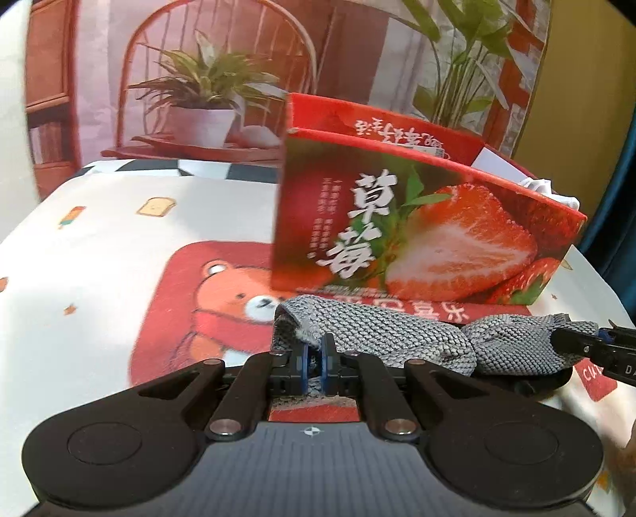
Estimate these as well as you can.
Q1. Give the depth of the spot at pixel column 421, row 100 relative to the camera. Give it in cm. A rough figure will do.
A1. 51 cm

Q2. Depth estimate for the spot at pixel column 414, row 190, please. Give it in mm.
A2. 185 mm

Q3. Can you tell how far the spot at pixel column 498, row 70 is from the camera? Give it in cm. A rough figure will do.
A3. 45 cm

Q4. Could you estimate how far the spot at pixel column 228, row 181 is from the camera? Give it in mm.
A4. 385 mm

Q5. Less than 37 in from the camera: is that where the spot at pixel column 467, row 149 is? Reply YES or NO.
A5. YES

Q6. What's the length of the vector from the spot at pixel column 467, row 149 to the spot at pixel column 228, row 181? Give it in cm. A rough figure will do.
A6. 35 cm

